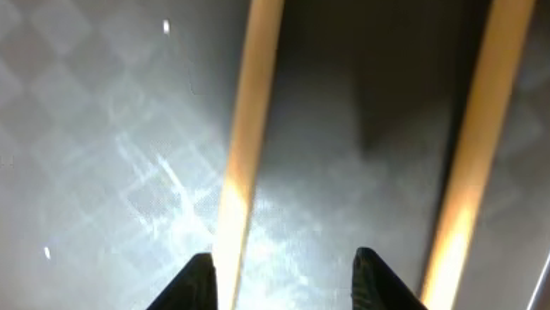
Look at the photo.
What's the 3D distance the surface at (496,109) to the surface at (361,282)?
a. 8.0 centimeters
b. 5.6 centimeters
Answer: b. 5.6 centimeters
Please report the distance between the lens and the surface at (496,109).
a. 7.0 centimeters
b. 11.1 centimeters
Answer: b. 11.1 centimeters
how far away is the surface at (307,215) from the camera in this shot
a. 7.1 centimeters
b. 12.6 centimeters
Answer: b. 12.6 centimeters
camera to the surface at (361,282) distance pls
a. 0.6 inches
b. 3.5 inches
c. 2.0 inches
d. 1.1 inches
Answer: b. 3.5 inches
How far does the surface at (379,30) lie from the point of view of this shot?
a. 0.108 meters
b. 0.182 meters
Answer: a. 0.108 meters
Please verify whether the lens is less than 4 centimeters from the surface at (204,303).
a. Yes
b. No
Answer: b. No
